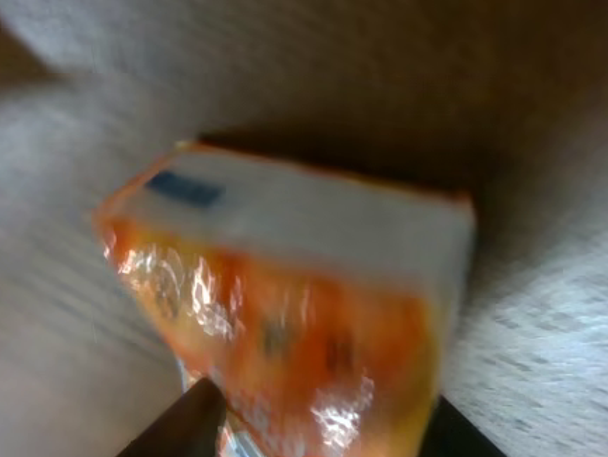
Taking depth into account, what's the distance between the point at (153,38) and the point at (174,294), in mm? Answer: 42mm
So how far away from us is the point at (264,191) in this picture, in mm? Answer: 73mm
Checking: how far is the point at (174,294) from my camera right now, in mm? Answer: 73mm
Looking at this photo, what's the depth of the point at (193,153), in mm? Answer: 81mm
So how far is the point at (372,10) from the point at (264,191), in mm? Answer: 30mm
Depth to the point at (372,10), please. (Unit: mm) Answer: 61mm
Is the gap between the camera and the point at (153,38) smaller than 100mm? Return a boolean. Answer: True
